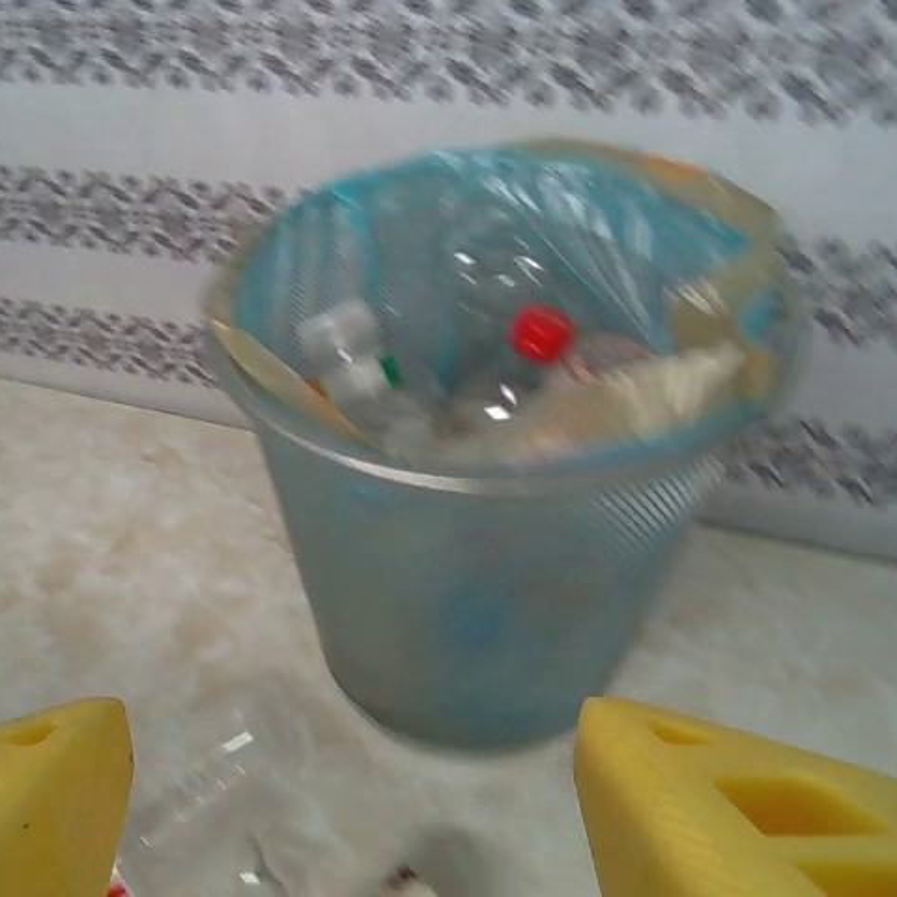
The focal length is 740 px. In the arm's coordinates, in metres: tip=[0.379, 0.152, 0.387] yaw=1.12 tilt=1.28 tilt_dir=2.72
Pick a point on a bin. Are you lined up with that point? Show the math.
Bin: pixel (542, 337)
Spot straight below the gripper: below the picture
Gap right in the picture ~ 0.088 m
Gap up in the picture ~ 0.274 m
Picture right, in the arm's axes = (cos(yaw), sin(yaw)) = (cos(1.12), sin(1.12)) = (0.436, 0.900)
Picture up, in the arm's axes = (-sin(yaw), cos(yaw)) = (-0.900, 0.436)
Move = gap right * picture right + gap up * picture up = 0.088 * (0.436, 0.900) + 0.274 * (-0.900, 0.436) = (-0.208, 0.199) m
New position = tip + move = (0.379, 0.152) + (-0.208, 0.199) = (0.171, 0.351) m
Distance to move = sqrt((-0.208)**2 + 0.199**2) = 0.288 m
Lined up (within 0.02 m)? 0.288 >= 0.02, so no
